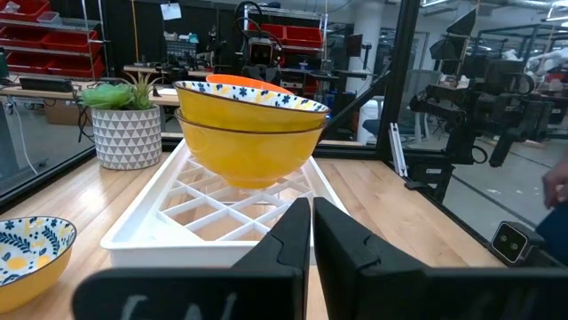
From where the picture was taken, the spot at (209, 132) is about 7 inches away.
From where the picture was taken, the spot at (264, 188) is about 9 inches away.
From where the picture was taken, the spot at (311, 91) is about 183 inches away.
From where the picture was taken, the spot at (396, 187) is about 25 inches away.
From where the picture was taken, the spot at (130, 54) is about 190 inches away.
